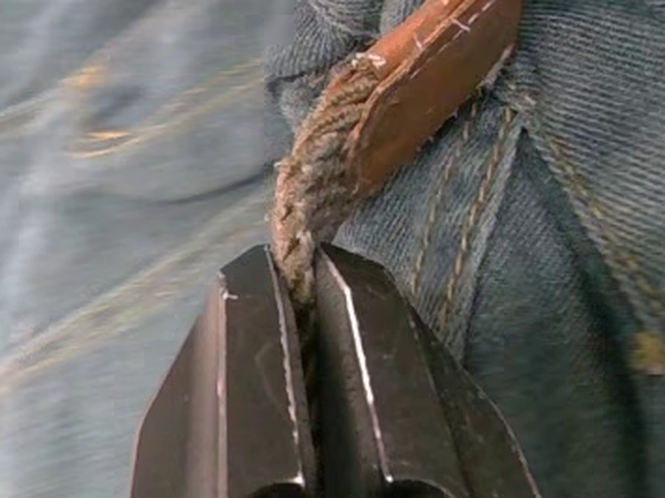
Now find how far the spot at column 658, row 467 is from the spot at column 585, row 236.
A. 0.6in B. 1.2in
B.
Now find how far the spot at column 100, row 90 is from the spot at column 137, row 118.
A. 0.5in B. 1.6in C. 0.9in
C.
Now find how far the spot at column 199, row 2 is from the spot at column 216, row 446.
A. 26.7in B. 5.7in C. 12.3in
B.
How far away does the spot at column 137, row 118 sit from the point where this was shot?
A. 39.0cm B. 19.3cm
B.
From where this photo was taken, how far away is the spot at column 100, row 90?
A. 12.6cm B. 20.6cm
B.
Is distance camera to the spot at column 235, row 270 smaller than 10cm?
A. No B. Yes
B.
